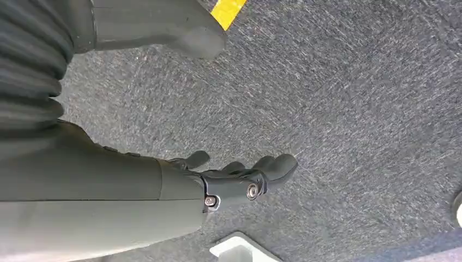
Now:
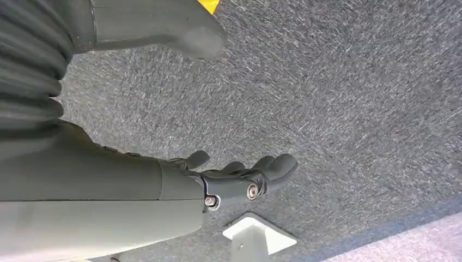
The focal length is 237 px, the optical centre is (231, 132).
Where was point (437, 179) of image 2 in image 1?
[425, 217]
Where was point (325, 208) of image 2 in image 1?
[314, 235]
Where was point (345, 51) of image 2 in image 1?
[344, 87]
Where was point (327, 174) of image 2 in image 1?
[318, 202]
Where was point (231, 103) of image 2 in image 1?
[230, 125]
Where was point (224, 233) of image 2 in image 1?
[211, 250]
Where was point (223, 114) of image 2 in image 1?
[221, 134]
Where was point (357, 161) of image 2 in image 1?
[348, 191]
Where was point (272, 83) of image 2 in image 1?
[271, 110]
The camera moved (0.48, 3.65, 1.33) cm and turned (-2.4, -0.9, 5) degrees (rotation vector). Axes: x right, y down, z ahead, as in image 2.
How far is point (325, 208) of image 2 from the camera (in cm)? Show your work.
In image 1: (314, 235)
Lens distortion: small
Without the rotation = (314, 235) rotated by (2.4, 0.9, -5) degrees = (325, 216)
Disparity in y = 216 - 208 = 8 px, too small to triangulate
Estimated depth ≈ 95.1 cm
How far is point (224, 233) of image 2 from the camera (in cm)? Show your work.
In image 1: (211, 250)
Lens distortion: small
Without the rotation = (211, 250) rotated by (2.4, 0.9, -5) degrees = (225, 239)
Disparity in y = 239 - 233 = 6 px, too small to triangulate
Estimated depth ≈ 116.2 cm
